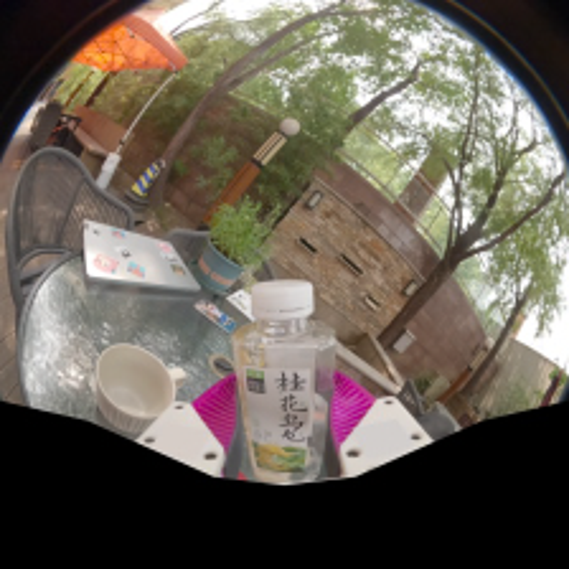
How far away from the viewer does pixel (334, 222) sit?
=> Looks like 321 cm.
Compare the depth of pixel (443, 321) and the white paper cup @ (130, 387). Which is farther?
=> Pixel (443, 321).
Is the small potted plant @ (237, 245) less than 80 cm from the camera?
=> yep
